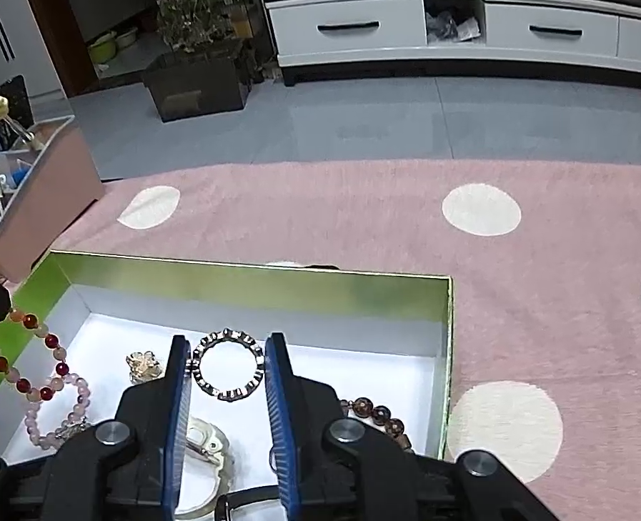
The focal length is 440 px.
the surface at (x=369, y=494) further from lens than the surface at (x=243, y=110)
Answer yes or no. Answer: no
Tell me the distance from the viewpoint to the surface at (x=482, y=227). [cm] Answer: 35 centimeters
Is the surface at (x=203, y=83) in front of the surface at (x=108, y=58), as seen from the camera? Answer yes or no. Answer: yes
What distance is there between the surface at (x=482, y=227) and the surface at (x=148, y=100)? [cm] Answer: 196 centimeters
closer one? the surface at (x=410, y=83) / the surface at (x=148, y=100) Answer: the surface at (x=410, y=83)
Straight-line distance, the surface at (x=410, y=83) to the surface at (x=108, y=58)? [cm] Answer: 229 centimeters
